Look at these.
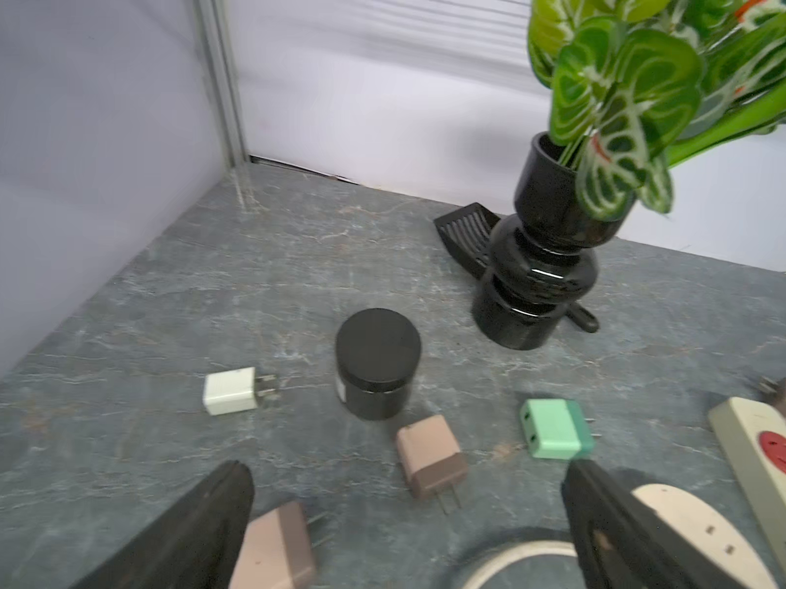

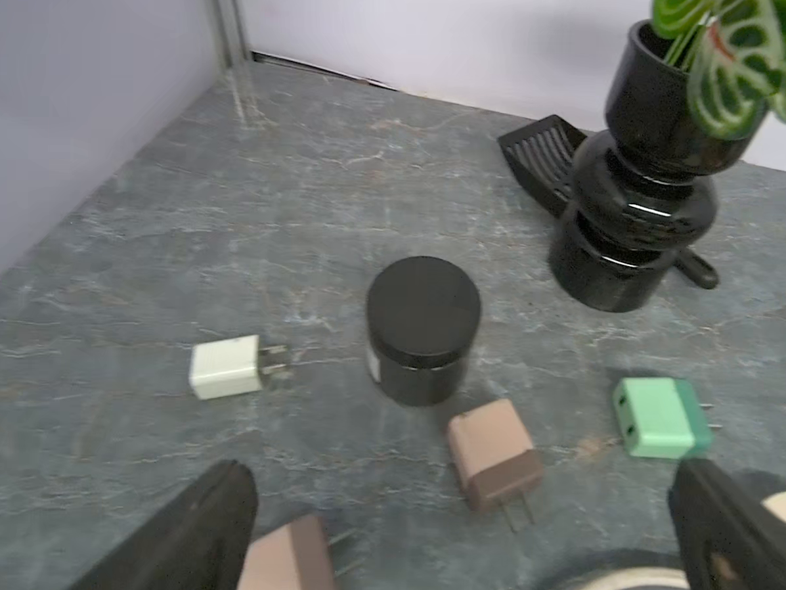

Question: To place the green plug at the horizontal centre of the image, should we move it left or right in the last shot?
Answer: Left

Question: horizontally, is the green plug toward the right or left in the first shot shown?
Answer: Right

